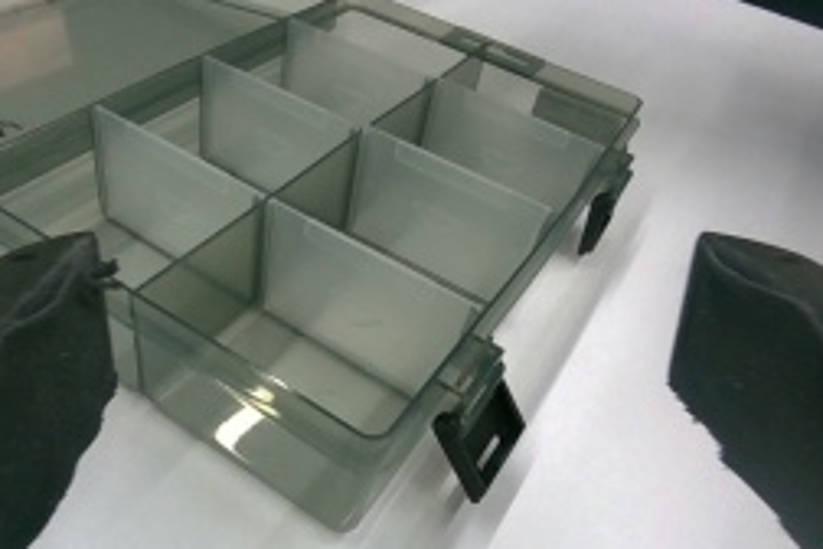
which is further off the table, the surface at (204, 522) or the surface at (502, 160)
the surface at (502, 160)
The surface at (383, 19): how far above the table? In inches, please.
about 1.5 in
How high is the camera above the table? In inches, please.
about 6.1 in
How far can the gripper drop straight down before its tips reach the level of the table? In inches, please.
about 3.1 in
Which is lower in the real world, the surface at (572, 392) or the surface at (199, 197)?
the surface at (572, 392)
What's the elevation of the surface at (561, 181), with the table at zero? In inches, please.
about 1.1 in
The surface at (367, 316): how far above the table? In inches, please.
about 0.9 in
